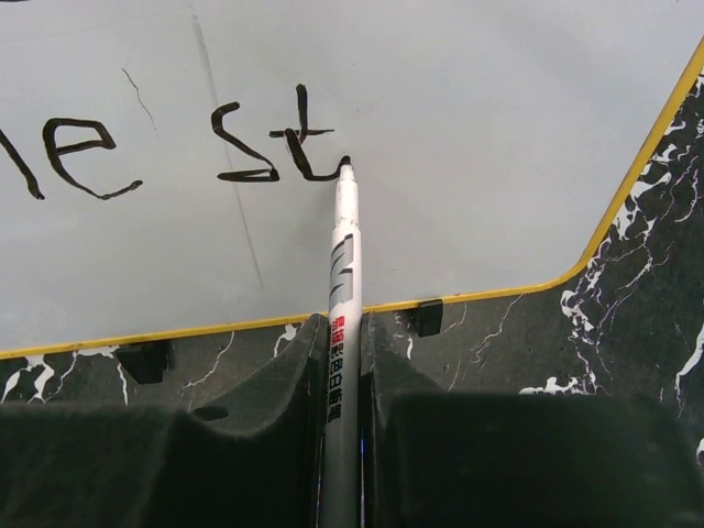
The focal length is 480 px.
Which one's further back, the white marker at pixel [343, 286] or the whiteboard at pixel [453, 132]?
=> the whiteboard
